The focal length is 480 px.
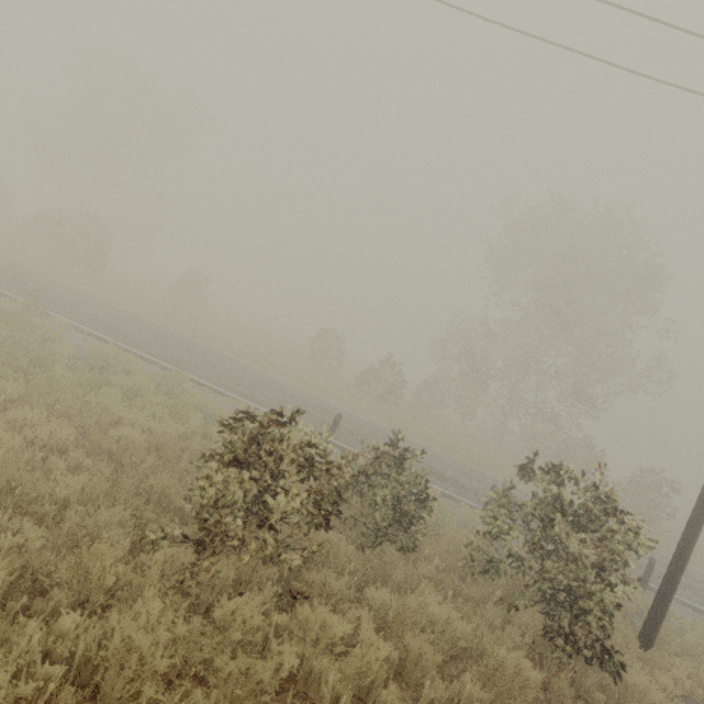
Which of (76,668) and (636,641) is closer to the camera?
(76,668)

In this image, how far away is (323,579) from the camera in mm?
6697

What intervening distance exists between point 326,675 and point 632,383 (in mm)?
33940

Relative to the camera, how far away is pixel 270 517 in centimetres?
593

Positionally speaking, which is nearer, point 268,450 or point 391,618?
point 268,450

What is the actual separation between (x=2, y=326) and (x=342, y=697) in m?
10.5

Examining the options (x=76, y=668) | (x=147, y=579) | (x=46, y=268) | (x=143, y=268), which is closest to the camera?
(x=76, y=668)

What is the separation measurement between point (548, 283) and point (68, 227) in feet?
98.5

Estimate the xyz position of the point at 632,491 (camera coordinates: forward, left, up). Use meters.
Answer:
(28.27, -16.39, -7.98)

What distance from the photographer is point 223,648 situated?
5.35 meters

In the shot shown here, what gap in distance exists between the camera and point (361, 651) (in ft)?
20.8

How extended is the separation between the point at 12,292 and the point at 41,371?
22.5ft

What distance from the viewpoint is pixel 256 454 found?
612 centimetres

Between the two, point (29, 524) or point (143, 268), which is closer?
point (29, 524)

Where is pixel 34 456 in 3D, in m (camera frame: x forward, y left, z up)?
(6.84, 4.16, -1.33)

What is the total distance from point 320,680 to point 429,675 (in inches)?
54.8

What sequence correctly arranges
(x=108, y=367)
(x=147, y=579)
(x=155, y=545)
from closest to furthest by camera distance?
(x=147, y=579) → (x=155, y=545) → (x=108, y=367)

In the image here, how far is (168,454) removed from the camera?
8.54 metres

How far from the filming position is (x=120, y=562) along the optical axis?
17.4 ft

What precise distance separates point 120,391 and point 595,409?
85.7ft

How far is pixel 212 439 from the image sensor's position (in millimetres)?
10842
